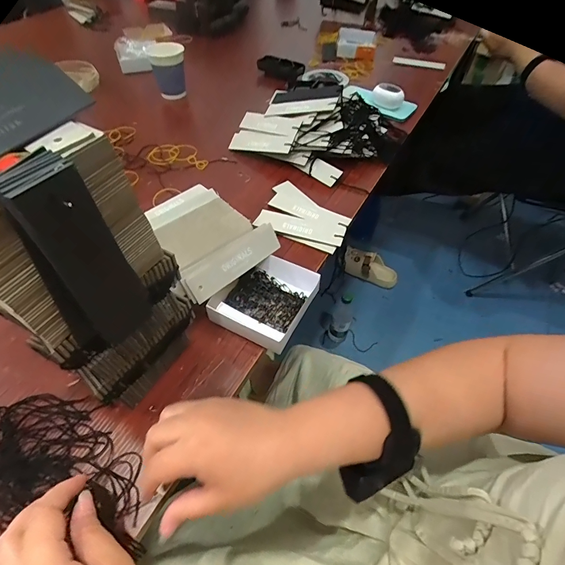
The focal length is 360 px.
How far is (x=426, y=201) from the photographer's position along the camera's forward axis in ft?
5.239

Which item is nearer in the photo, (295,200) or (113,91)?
(295,200)

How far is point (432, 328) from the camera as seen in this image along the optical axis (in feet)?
4.165

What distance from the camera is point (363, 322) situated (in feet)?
4.152

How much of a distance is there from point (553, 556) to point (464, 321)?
1235 millimetres

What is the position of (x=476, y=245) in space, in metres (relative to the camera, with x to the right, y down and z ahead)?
(0.796, -0.152, 1.460)

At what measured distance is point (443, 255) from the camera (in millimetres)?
1453

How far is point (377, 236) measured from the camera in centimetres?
162.5

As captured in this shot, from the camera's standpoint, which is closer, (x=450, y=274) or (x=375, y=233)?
(x=450, y=274)

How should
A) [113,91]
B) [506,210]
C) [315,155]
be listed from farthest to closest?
[506,210] > [113,91] > [315,155]

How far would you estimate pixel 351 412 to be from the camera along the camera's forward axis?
0.286 m

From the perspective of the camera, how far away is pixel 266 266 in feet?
1.489

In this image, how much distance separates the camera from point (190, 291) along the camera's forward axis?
15.40 inches

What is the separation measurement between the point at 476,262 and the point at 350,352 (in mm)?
671

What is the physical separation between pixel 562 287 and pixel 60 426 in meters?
1.682

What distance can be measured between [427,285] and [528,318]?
0.373m

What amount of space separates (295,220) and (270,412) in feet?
0.995

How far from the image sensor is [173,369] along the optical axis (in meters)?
0.378

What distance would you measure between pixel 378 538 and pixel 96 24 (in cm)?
151.0

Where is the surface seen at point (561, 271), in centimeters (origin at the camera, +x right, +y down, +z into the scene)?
(95.2, -3.8, 121.3)

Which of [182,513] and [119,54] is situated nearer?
[182,513]

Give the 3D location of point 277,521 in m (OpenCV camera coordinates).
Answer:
(-0.007, 0.286, 0.426)

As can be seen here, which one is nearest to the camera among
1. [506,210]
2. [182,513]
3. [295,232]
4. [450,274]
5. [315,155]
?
[182,513]
